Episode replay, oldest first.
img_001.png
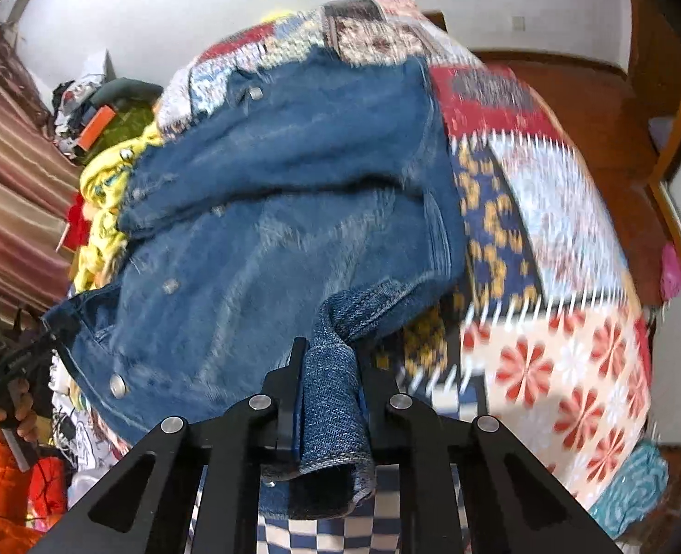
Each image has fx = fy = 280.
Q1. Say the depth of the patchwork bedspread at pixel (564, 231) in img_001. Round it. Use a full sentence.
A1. From the lens, the patchwork bedspread at pixel (564, 231) in img_001 is about 15 cm away.

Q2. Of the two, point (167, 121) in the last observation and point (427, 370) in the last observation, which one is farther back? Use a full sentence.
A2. Of point (167, 121) in the last observation and point (427, 370) in the last observation, the more remote from the camera is point (167, 121) in the last observation.

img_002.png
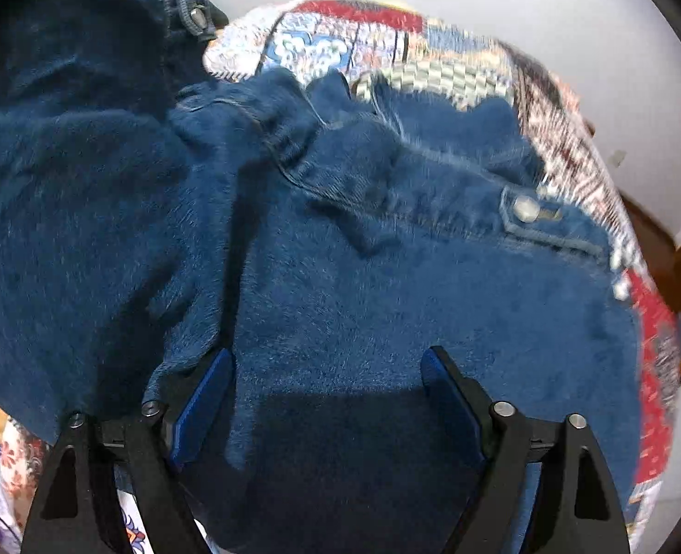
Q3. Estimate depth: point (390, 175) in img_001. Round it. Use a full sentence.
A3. The range from the camera to point (390, 175) in img_001 is 19 cm.

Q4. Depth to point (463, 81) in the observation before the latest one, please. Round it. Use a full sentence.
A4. Measured from the camera, point (463, 81) in the observation before the latest one is 26 cm away.

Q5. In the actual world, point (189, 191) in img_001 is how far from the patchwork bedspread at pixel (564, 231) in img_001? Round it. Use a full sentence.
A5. Point (189, 191) in img_001 and the patchwork bedspread at pixel (564, 231) in img_001 sit about 35 cm from each other.

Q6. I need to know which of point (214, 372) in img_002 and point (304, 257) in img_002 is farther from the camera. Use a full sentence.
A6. Out of point (214, 372) in img_002 and point (304, 257) in img_002, the one further from the camera is point (304, 257) in img_002.

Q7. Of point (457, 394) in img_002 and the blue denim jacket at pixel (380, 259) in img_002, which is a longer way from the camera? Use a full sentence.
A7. Ranking point (457, 394) in img_002 and the blue denim jacket at pixel (380, 259) in img_002 by depth, the farther comes out as the blue denim jacket at pixel (380, 259) in img_002.

